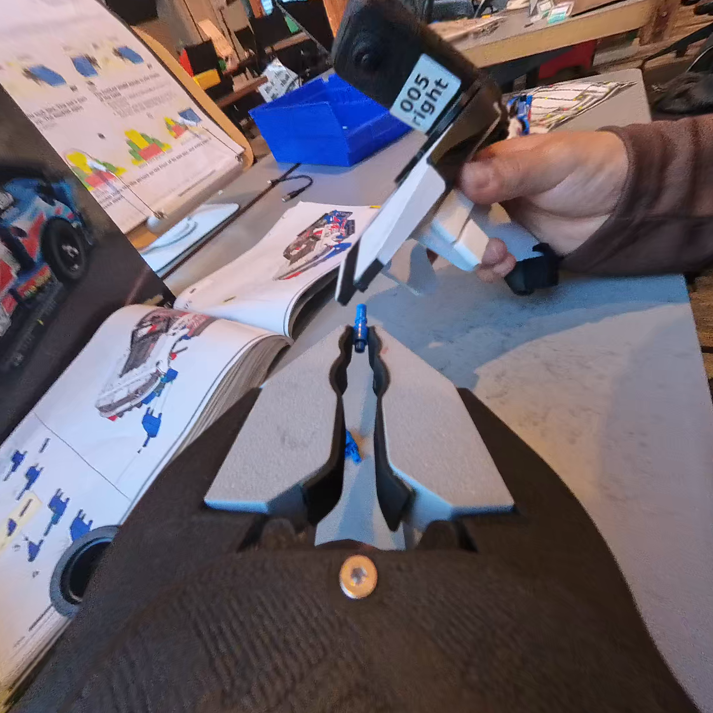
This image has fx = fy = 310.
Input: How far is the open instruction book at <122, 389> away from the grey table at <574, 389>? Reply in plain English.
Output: The estimated distance from the grey table at <574, 389> to the open instruction book at <122, 389> is 34.1 centimetres.
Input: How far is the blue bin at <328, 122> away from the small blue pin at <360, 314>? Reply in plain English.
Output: The estimated distance from the small blue pin at <360, 314> to the blue bin at <328, 122> is 53.6 centimetres.
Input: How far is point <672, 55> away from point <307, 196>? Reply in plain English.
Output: The estimated distance from point <307, 196> to point <672, 55> is 269.9 centimetres.
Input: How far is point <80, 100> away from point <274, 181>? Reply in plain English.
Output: The estimated distance from point <274, 181> to point <80, 100> is 30.2 centimetres.
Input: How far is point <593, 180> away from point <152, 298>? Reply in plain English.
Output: The estimated distance from point <152, 298> to point <593, 180> is 43.2 centimetres.
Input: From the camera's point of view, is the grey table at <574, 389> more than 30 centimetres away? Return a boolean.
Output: False
